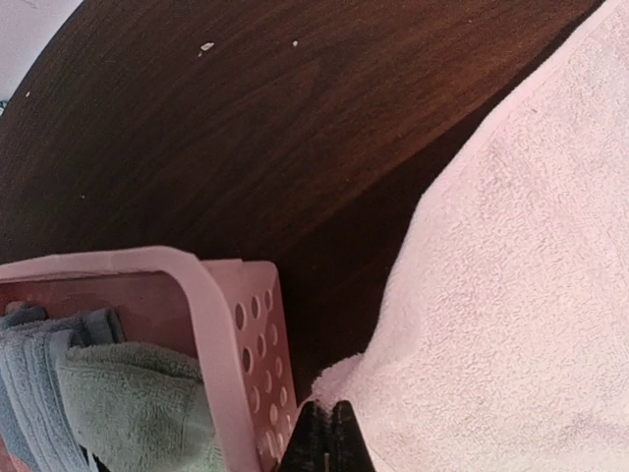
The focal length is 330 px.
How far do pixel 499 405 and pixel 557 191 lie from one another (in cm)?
10.7

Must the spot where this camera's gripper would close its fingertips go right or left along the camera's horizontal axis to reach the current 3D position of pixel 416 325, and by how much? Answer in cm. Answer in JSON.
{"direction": "right", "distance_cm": 3.9}

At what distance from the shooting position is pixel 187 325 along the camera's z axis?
0.16m

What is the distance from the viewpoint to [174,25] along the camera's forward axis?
6.55 inches

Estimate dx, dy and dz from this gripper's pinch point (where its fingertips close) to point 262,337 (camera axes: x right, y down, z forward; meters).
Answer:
(-0.023, -0.019, 0.025)

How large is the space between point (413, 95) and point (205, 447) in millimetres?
180

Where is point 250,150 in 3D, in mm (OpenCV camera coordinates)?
(-36, -47, 156)

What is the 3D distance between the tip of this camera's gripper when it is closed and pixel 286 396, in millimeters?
49

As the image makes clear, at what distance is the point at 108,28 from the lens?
0.590ft

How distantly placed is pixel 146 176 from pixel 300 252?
0.10 meters

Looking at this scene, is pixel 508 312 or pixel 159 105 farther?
pixel 159 105

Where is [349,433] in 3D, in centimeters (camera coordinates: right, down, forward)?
(0.7, 4.6, 7.3)

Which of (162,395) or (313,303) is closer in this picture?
(162,395)

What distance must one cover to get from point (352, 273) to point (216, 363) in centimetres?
8.8

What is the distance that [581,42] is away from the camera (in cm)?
11.7

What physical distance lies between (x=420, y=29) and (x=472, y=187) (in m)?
0.09

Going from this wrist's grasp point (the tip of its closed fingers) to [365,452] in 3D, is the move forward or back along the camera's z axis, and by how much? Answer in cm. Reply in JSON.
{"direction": "back", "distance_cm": 2.8}

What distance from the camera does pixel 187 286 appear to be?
0.07m

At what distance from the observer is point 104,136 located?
0.582ft

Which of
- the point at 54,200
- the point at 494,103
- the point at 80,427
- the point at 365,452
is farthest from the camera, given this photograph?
the point at 54,200

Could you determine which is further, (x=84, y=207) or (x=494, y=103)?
(x=84, y=207)

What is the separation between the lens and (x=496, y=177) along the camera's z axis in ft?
0.43

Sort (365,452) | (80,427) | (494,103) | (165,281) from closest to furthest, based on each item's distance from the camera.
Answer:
(365,452), (80,427), (494,103), (165,281)

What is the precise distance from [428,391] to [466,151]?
11.1 centimetres

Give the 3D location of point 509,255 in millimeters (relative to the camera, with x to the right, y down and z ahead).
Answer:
(83, 4, 131)

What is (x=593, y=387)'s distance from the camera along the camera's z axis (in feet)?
0.40

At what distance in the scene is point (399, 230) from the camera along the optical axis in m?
0.14
